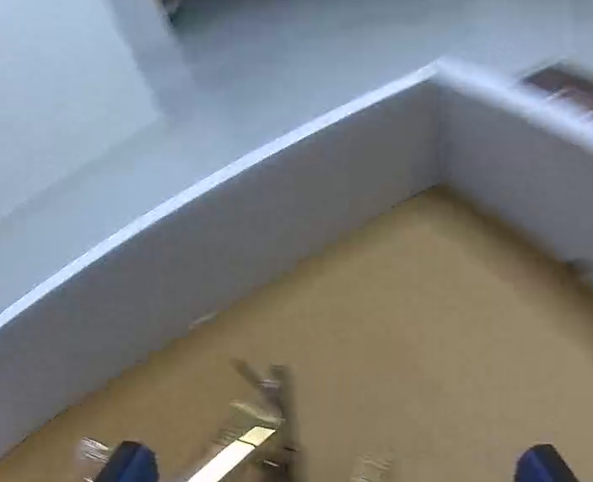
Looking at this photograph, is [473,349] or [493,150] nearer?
[473,349]

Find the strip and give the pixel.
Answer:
[215,473]

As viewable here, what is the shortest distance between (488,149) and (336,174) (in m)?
0.111

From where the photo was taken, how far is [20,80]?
1654 mm

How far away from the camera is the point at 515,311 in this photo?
0.297 metres

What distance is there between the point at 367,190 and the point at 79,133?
5.836ft

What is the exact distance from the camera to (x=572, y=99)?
1.542 feet

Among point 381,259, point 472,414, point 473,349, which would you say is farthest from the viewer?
point 381,259

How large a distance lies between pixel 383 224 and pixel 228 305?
131 millimetres

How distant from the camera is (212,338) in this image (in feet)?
1.180

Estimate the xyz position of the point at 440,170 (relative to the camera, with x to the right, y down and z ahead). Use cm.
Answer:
(11.5, -5.9, 40.6)

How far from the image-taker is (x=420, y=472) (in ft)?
0.791

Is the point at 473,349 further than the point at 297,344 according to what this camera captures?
No

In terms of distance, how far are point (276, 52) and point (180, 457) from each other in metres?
2.361

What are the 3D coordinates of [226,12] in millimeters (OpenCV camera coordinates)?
(-507, -1627, 3415)

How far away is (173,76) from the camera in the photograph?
2625 millimetres

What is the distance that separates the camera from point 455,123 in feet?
1.232

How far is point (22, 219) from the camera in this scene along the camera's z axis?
1922 mm
